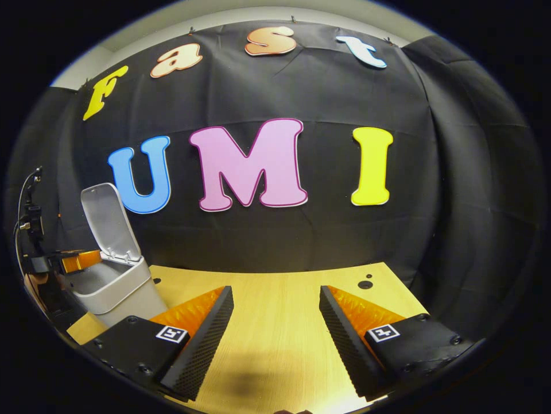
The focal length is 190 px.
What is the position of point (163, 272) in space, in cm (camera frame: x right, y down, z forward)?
(-51.8, 34.0, 67.9)

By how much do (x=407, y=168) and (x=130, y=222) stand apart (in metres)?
1.145

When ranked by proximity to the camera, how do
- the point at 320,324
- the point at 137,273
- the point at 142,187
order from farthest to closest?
the point at 142,187, the point at 320,324, the point at 137,273

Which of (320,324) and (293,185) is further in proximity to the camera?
(293,185)

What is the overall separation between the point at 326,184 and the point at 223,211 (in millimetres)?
351

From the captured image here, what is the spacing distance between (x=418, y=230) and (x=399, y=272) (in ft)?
0.834

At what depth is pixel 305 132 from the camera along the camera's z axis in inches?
20.08

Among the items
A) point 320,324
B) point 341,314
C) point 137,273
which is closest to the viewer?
point 341,314

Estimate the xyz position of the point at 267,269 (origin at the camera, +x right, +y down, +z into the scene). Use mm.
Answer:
(-29, 284, 689)

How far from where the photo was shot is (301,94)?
1.556 feet

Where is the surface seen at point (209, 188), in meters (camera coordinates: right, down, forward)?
(-0.211, -0.069, 0.559)

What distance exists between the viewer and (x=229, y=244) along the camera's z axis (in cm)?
64.3

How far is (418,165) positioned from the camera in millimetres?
538

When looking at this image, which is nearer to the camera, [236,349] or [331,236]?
[236,349]

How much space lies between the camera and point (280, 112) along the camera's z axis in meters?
0.492

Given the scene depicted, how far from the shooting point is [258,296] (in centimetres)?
55.1

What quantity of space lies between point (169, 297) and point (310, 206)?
630 mm

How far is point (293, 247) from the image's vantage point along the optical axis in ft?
2.120

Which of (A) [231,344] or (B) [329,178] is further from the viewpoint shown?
(B) [329,178]

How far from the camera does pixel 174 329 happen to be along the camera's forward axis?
0.200 feet

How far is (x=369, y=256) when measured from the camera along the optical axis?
2.172 ft

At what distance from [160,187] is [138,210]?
0.571 ft

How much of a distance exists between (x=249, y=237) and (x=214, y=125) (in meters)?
0.445
